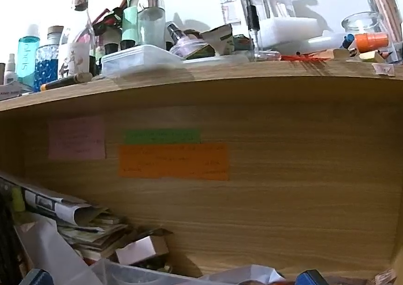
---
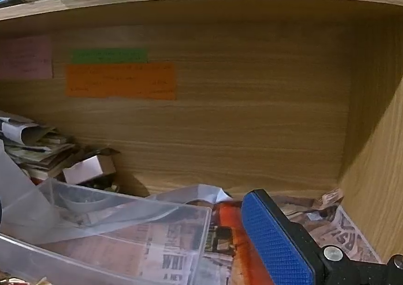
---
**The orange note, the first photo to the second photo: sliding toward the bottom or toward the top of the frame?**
Toward the top

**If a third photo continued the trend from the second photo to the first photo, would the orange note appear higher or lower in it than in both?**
Lower

